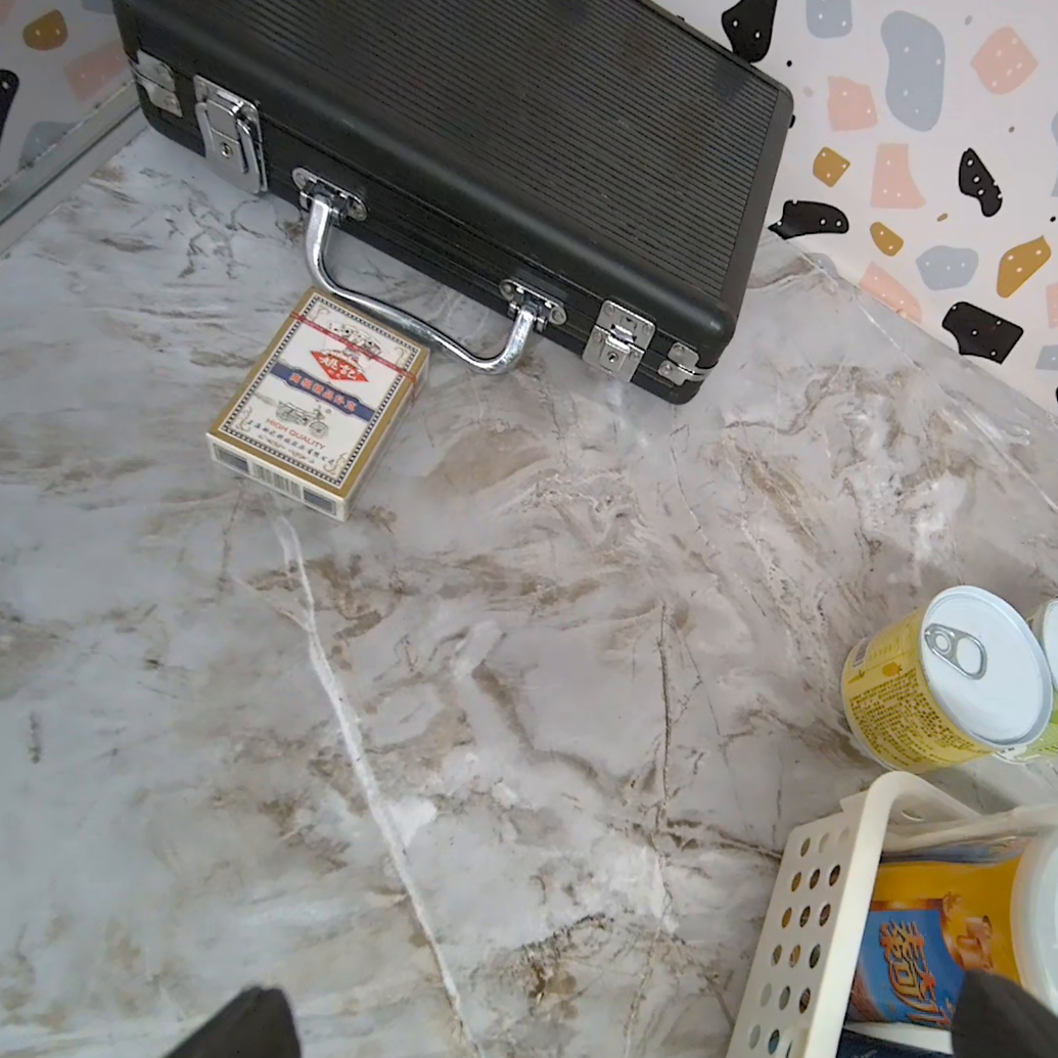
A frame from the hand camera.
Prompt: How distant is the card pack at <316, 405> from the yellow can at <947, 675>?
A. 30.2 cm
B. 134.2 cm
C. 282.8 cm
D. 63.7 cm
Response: A

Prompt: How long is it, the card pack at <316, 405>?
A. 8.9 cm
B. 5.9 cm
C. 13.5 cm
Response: A

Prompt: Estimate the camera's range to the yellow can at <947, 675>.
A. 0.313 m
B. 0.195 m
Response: A

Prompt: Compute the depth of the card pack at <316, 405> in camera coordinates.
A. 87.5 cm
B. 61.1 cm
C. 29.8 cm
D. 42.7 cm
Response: C

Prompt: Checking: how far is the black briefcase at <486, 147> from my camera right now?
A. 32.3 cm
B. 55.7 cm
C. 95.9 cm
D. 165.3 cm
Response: A

